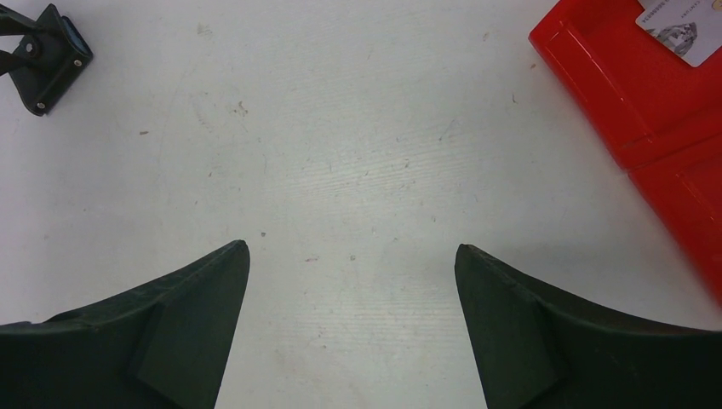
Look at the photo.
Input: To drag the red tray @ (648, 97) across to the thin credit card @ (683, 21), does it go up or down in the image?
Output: up
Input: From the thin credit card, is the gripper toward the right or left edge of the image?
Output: left
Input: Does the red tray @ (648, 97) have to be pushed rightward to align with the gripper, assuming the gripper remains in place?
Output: nope
